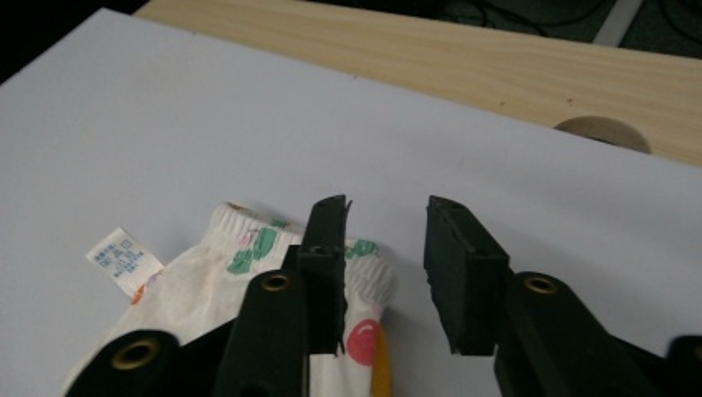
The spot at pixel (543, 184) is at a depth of 16.7 cm.
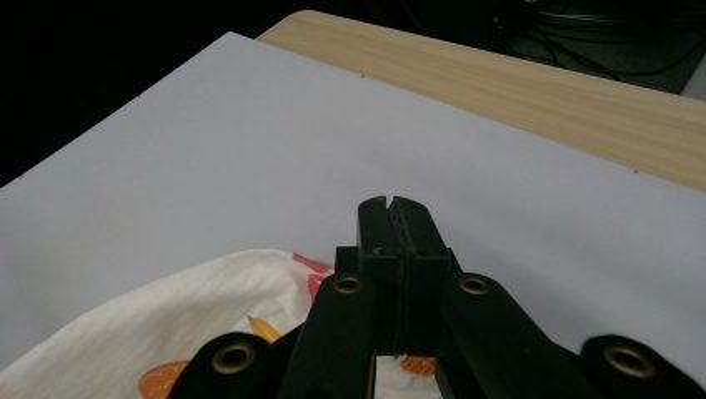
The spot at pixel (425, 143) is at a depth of 24.0 cm.
